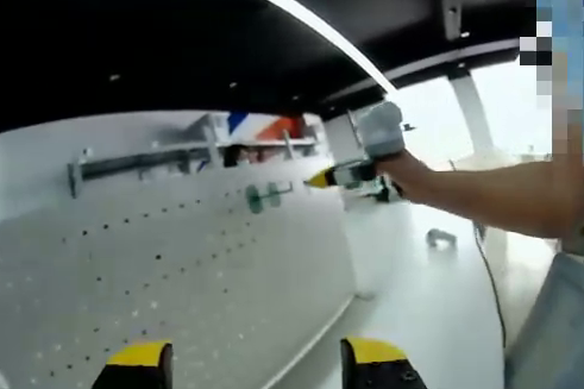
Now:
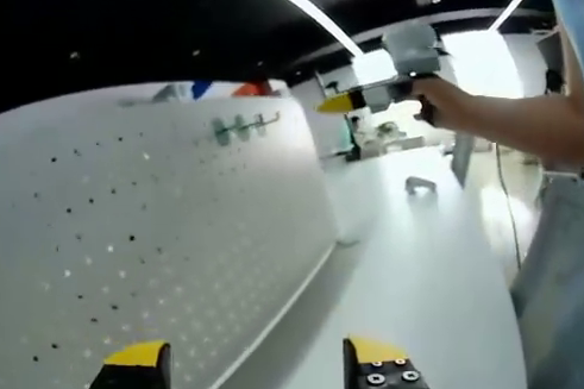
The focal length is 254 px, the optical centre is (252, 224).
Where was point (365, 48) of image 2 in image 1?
[398, 84]
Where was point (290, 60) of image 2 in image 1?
[325, 94]
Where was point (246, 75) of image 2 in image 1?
[282, 108]
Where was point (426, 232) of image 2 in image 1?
[439, 289]
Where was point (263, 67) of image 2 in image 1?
[298, 101]
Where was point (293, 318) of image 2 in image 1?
[303, 365]
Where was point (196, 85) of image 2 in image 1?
[232, 115]
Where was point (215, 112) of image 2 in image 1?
[248, 176]
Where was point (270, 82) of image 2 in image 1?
[305, 117]
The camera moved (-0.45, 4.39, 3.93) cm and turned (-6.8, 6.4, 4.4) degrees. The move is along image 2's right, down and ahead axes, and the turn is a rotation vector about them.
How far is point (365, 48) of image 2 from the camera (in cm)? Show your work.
Match in image 1: (398, 84)
Lens distortion: too large to triangulate
Estimated depth: about 406.5 cm
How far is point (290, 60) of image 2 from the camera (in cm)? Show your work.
Match in image 1: (325, 94)
Lens distortion: too large to triangulate
Estimated depth: about 418.6 cm
